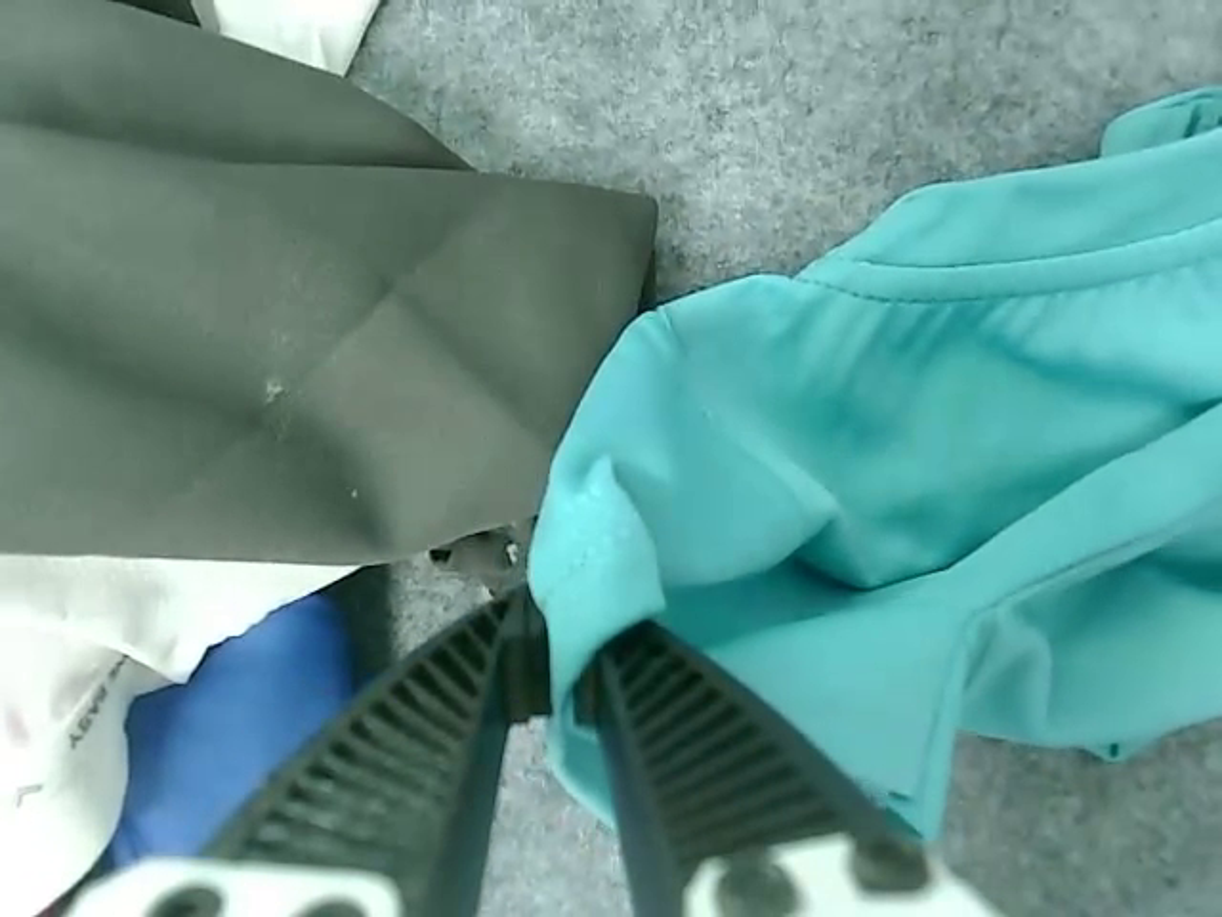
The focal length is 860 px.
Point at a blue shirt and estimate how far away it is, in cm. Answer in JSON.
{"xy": [251, 717], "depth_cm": 18.9}
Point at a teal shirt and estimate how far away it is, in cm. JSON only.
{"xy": [898, 440], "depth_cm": 18.1}
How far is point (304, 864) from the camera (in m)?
0.079
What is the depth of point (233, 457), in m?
0.151
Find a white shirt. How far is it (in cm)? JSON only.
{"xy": [77, 652], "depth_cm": 15.7}
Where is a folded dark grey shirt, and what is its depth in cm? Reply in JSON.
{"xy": [289, 325], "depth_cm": 15.6}
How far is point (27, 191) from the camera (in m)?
0.144
